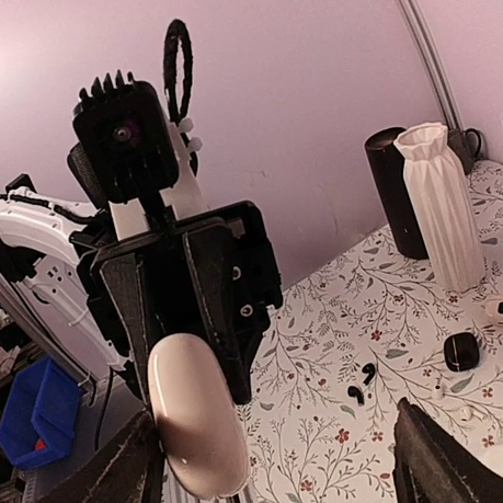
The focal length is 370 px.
**how far till the fingertips are even with the white vase**
0.343m from the fingertips.

**Lateral offset, tool tip to the white vase?**
Something like 0.196m right.

